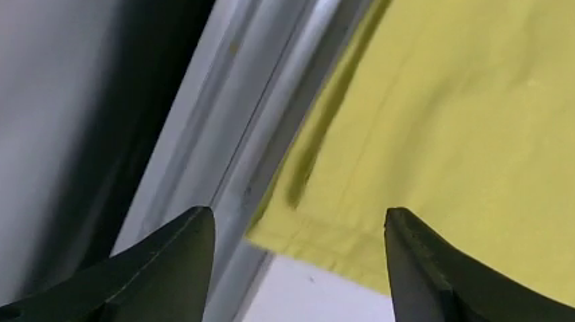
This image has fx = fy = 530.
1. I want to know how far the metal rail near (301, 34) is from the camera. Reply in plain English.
Close to 9.4 inches.
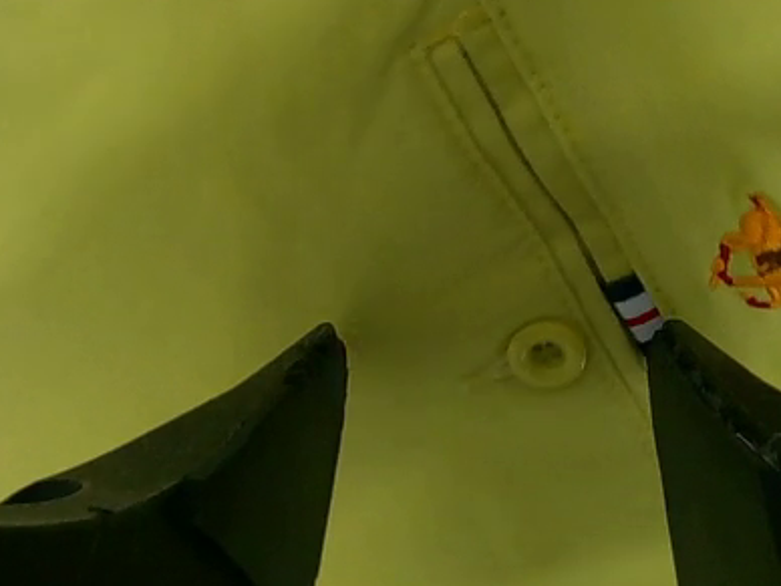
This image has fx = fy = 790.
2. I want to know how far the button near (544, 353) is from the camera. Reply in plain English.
Close to 6.0 inches.
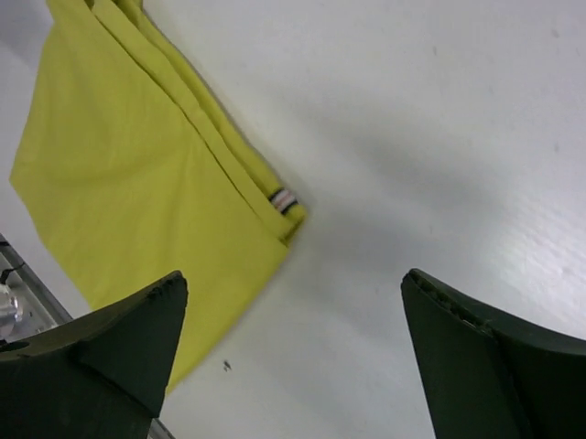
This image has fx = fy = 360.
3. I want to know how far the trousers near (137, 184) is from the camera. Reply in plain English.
Close to 14.1 inches.
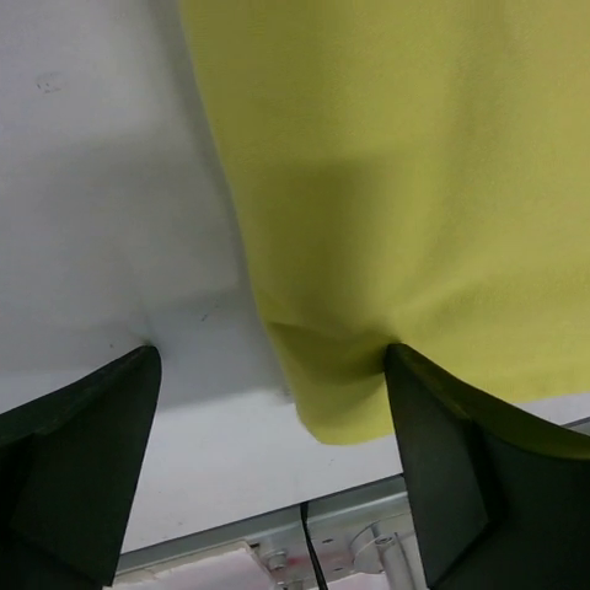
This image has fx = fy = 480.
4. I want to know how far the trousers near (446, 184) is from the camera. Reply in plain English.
Close to 4.5 inches.
